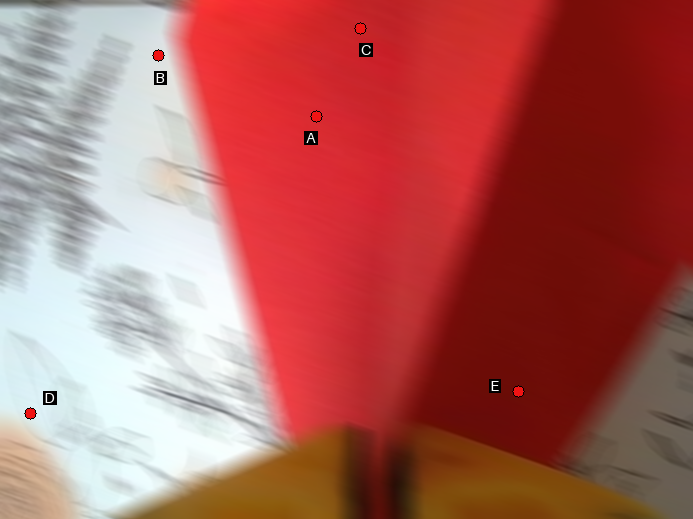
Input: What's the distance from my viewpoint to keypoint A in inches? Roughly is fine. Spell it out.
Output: four inches
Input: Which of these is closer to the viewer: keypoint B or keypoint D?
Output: keypoint B
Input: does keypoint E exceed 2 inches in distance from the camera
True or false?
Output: true
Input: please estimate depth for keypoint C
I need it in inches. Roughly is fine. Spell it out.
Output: four inches
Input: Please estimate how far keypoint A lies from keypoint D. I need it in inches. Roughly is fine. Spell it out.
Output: four inches
